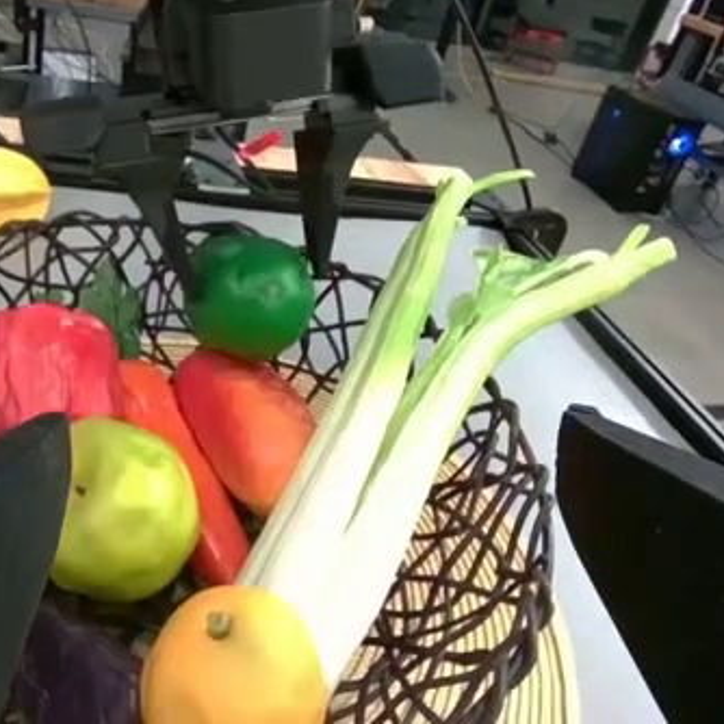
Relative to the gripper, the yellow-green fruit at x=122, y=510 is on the left.
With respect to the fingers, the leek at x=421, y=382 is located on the right.
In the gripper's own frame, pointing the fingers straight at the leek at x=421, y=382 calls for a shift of 63 mm right and 81 mm down.
